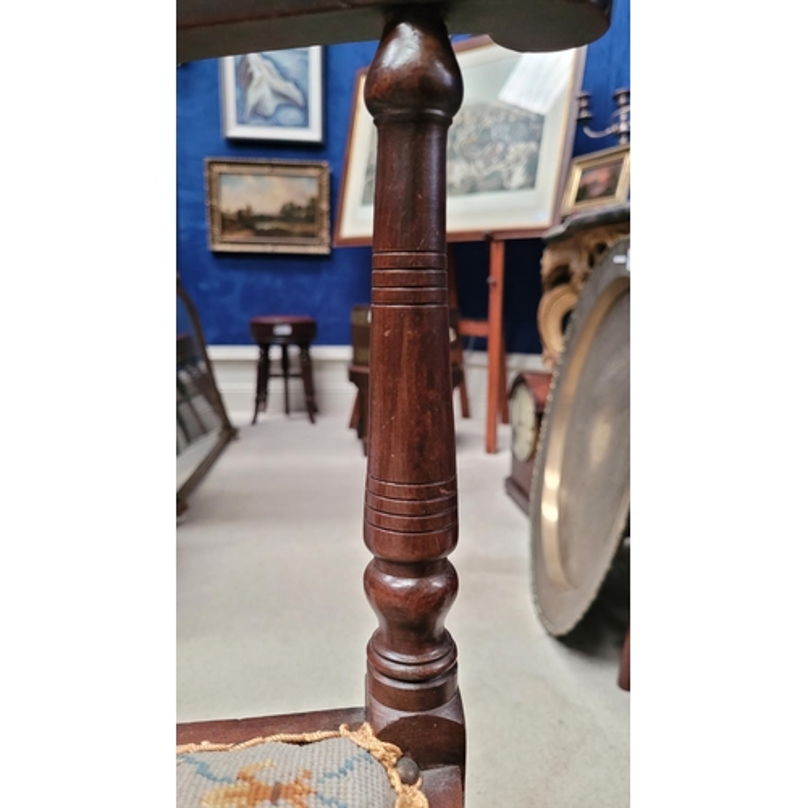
The framed print at pixel column 483, row 144 is approximately 1.08 metres in width.
At full length, the wooden stool at pixel column 283, row 340 measures close to 0.42 metres.
The estimated distance from the gilt furniture at pixel column 572, row 269 to the framed print at pixel column 483, row 144 is 1.03 metres.
Comparing how far the framed print at pixel column 483, row 144 and the gilt furniture at pixel column 572, row 269 are from the camera, the nearer is the gilt furniture.
